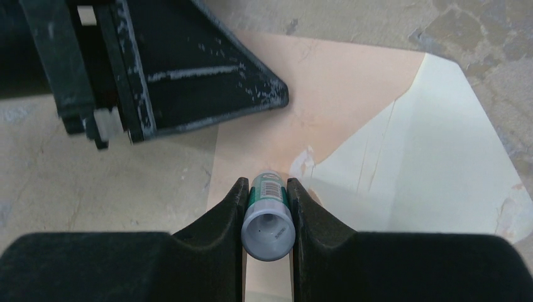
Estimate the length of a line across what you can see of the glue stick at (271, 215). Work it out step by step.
Real span ≈ 1.7 cm
Endpoints: (245, 215), (290, 215)
Span in pixels = 290 - 245 = 45 px
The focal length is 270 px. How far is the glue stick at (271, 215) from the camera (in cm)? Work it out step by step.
Distance = focal length * real span / span in pixels = 270 * 1.7 / 45 = 10.2 cm
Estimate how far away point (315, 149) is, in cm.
16.4
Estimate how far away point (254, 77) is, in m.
0.14
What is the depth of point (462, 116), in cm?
15.6
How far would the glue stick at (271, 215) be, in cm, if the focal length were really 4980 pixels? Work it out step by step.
Distance = focal length * real span / span in pixels = 4980 * 1.7 / 45 = 188.1 cm
